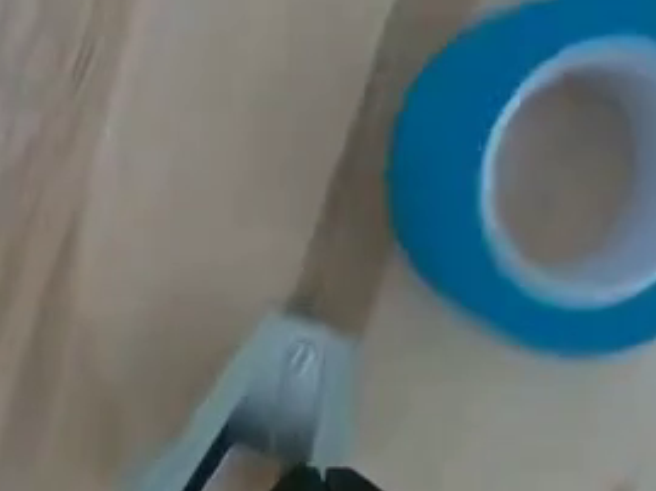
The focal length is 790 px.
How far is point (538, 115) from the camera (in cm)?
14.9
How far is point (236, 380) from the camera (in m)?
0.152
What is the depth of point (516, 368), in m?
0.165
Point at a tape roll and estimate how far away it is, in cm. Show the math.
Position in the image: (632, 35)
Edge pixels: (533, 0), (637, 344)
Apparent size = √((637 − 533)² + (344 − 0)²) = 359 px
Real size ≈ 6.1 cm
Depth = focal length × real size / apparent size = 790 × 6.1 / 359 = 13.4 cm
